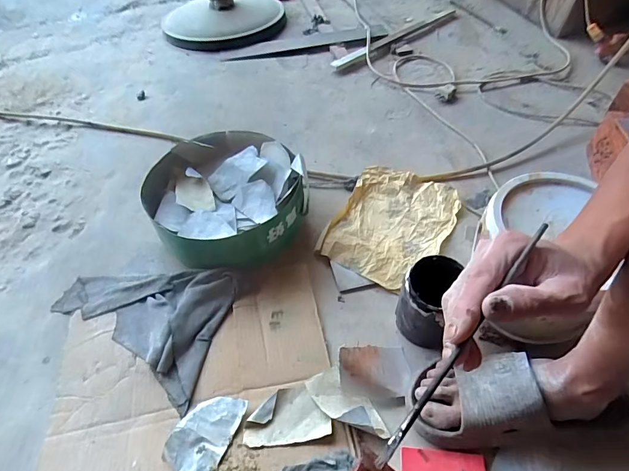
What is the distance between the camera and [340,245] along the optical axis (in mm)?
667

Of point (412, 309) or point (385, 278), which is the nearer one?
point (412, 309)

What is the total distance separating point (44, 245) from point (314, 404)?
58.8 cm

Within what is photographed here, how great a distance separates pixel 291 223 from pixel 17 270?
0.495 metres

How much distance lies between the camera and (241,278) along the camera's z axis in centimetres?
63.4

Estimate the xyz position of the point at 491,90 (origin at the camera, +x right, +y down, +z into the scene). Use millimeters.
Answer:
(433, -354, 949)

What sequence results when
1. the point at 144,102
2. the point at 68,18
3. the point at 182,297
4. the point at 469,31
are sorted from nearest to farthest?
1. the point at 182,297
2. the point at 144,102
3. the point at 469,31
4. the point at 68,18

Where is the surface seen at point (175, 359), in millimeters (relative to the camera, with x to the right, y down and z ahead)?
(-196, 176, 553)

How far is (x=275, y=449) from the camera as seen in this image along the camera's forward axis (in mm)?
483

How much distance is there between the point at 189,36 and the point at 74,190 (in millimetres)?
627

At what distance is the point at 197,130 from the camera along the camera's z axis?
2.959ft

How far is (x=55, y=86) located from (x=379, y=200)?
0.954 metres

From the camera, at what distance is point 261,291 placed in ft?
2.075

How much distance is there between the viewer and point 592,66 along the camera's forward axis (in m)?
0.987

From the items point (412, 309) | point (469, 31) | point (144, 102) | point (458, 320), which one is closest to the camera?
point (458, 320)

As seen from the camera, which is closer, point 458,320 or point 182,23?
point 458,320

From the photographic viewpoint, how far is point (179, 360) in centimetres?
55.4

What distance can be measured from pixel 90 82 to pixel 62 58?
0.633 ft

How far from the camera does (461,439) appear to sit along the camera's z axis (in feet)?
1.548

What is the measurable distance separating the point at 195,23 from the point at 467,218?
3.338 feet

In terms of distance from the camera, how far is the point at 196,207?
68.7 centimetres

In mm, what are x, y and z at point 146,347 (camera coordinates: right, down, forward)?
(-244, 162, 569)

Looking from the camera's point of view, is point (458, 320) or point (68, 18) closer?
point (458, 320)
